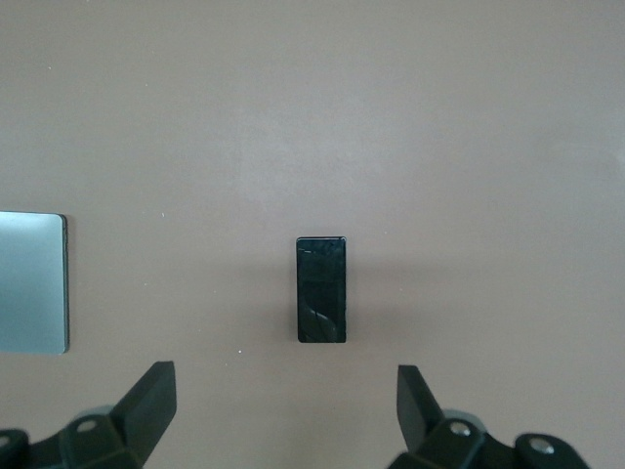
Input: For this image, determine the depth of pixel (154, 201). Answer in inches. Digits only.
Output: 21.6
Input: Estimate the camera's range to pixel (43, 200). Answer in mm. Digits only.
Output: 549
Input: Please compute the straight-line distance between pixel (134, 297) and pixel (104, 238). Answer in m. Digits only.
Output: 0.097
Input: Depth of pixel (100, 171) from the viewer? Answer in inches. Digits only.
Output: 21.5
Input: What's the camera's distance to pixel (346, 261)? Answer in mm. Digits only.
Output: 555
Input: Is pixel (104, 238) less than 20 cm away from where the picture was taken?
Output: Nope.
